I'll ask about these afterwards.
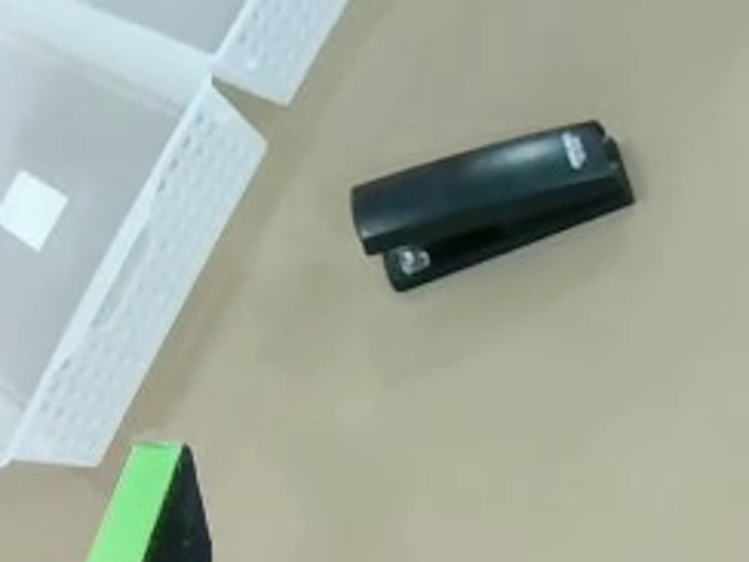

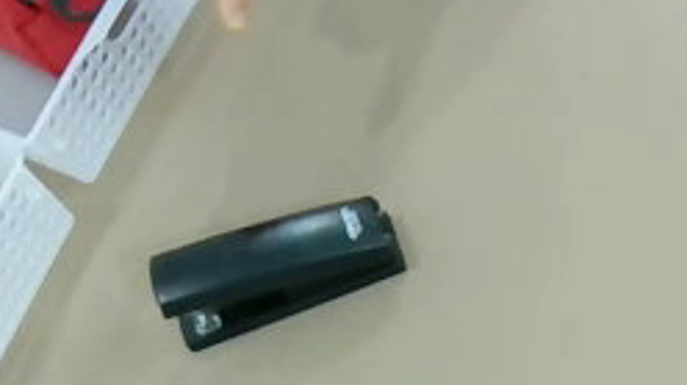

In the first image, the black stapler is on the right.
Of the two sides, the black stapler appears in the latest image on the left.
